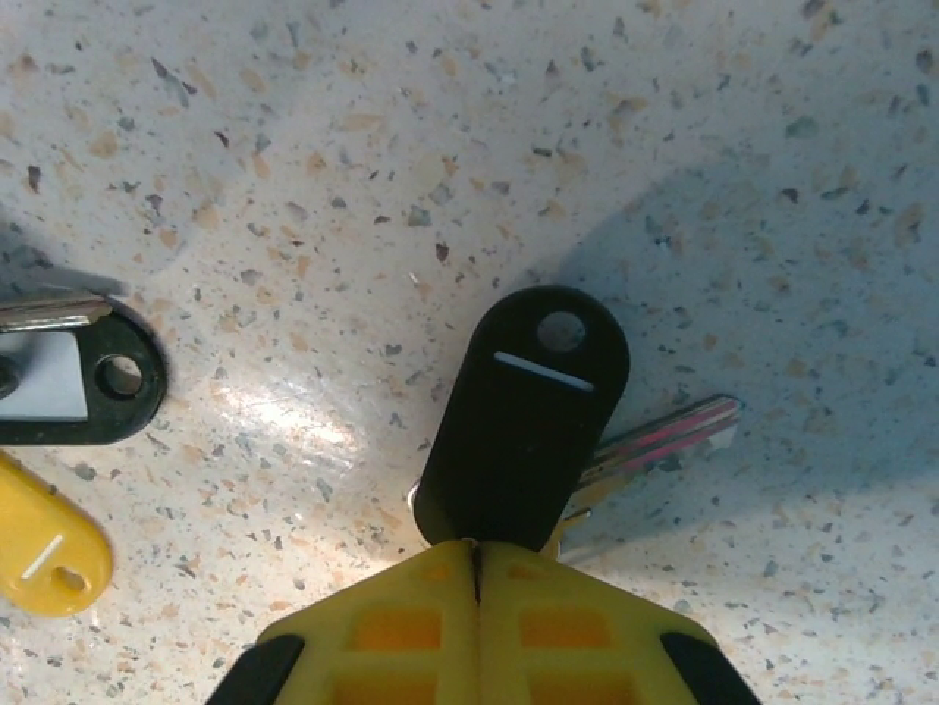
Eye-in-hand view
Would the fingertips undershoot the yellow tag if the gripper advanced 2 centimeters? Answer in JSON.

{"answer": false}

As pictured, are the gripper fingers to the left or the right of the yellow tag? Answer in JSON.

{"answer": "right"}

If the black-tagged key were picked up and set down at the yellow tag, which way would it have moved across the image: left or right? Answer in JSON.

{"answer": "left"}

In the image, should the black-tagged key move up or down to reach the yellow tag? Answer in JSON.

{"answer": "down"}

